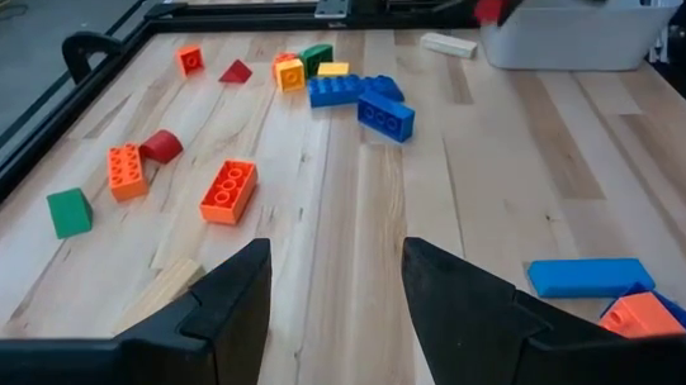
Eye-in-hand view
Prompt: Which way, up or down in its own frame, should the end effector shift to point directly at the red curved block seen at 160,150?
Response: down

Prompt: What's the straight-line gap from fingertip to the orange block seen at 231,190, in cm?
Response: approx. 27.4 cm

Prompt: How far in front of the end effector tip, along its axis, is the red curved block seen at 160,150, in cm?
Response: approx. 32.8 cm

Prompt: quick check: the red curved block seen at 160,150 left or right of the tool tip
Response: left

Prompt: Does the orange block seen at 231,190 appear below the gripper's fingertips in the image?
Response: no

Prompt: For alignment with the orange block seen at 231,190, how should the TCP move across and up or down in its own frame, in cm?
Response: left by 7.2 cm, down by 7.5 cm

